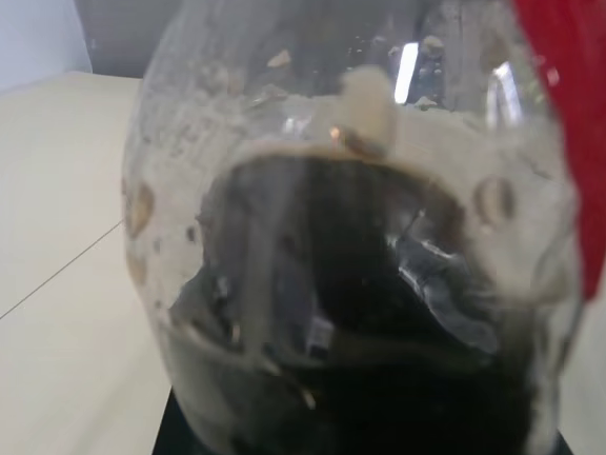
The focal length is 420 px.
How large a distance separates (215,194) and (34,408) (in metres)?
0.133

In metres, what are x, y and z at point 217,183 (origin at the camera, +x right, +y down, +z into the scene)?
(-0.029, -0.015, 0.138)

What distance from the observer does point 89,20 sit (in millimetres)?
662

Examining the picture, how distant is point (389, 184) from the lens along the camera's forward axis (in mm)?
129

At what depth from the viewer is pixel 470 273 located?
0.125 metres

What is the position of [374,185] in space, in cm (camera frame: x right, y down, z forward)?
(2.1, -1.3, 12.6)

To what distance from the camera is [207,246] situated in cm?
12.2

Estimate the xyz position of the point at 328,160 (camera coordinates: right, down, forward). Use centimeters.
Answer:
(0.8, -2.1, 12.9)

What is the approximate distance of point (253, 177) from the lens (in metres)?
0.125

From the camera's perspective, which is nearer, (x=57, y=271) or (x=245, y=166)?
(x=245, y=166)

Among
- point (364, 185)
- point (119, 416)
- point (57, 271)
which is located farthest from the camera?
point (57, 271)

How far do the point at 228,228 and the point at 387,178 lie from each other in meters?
0.051

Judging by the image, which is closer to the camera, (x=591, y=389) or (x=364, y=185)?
(x=364, y=185)

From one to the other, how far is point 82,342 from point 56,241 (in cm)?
10.2

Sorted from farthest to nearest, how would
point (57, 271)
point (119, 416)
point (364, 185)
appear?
1. point (57, 271)
2. point (119, 416)
3. point (364, 185)

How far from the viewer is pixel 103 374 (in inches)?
7.56

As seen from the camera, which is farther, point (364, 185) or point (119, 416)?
point (119, 416)

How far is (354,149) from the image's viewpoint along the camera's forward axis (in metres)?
0.150

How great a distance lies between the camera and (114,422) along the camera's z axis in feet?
0.565

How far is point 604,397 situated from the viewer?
0.611 feet

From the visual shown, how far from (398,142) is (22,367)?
20.0 cm

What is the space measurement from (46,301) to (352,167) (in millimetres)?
200

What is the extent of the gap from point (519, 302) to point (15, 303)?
251 millimetres
